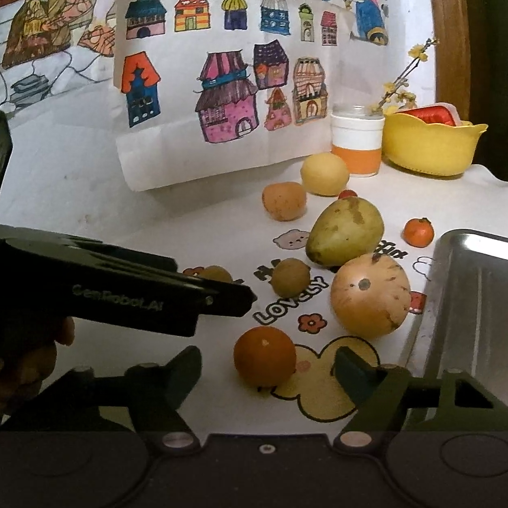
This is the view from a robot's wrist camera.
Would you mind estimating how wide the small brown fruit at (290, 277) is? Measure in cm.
Approximately 2.8 cm

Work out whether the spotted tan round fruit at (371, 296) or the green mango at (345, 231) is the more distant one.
The green mango

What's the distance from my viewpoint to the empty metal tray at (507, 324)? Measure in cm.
Approximately 17.1 cm

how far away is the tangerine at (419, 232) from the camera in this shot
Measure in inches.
Approximately 10.1 in

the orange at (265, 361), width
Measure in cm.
Approximately 3.2 cm

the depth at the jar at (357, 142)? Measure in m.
Approximately 0.398 m

